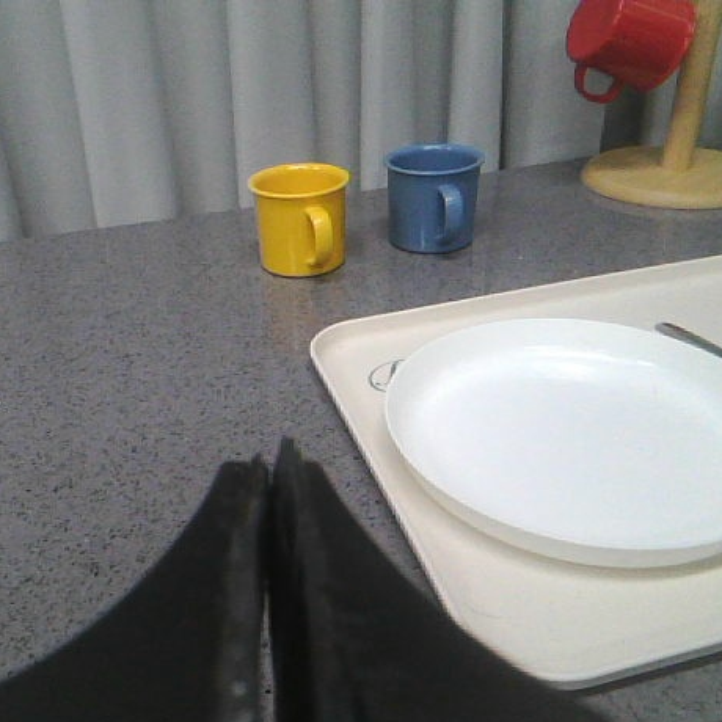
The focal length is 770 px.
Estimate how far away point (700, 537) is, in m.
0.33
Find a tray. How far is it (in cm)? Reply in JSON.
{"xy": [581, 627], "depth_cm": 29.5}
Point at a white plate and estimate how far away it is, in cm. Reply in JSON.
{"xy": [595, 443], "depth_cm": 38.7}
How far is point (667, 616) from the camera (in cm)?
29.6
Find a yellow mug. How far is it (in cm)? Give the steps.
Position in the image: (299, 196)
Endpoints: (256, 220), (344, 220)
Span in the image = 344 - 256 = 88 px
True span ≈ 6.8 cm
Distance = focal length · true span / span in the image = 770 · 6.8 / 88 = 59.5 cm
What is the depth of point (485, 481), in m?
0.37
